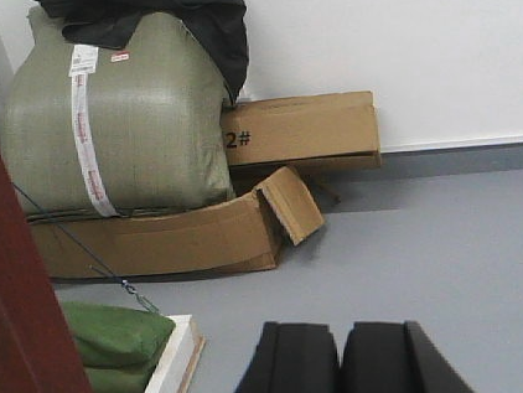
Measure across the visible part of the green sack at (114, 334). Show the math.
True size ≈ 14.0 cm
Endpoints: (111, 367), (118, 308)
Apparent size = sqrt((118 - 111)^2 + (367 - 308)^2) = 59 px
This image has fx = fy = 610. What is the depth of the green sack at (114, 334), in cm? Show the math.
Distance from the camera = focal length * true size / apparent size = 610 * 14.0 / 59 = 144.7 cm
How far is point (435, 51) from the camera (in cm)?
203.0
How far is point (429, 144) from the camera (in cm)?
218.9
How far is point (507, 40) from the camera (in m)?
1.995
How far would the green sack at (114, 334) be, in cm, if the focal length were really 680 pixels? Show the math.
Distance from the camera = focal length * true size / apparent size = 680 * 14.0 / 59 = 161.4 cm
